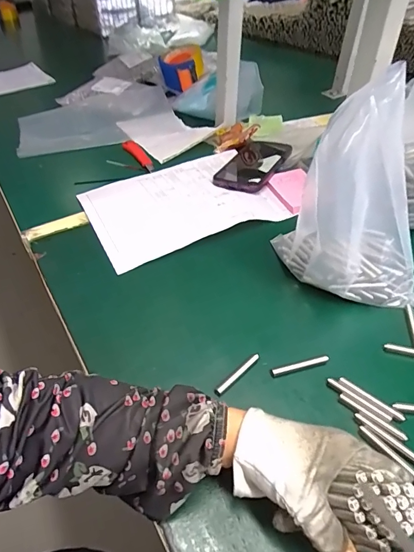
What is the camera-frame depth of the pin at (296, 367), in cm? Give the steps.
Edge pixels: (270, 374), (329, 358)
Actual span across the view ~ 5.8 cm
Span in pixels = sqrt((329 - 270)**2 + (374 - 358)**2) = 61 px
Focal length ~ 400 px
Distance from the camera = focal length * actual span / span in pixels = 400 * 5.8 / 61 = 38.0 cm
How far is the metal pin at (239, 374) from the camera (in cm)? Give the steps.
Edge pixels: (216, 394), (258, 354)
Actual span across the view ~ 5.6 cm
Span in pixels = sqrt((258 - 216)**2 + (394 - 354)**2) = 58 px
Distance from the camera = focal length * actual span / span in pixels = 400 * 5.6 / 58 = 38.6 cm
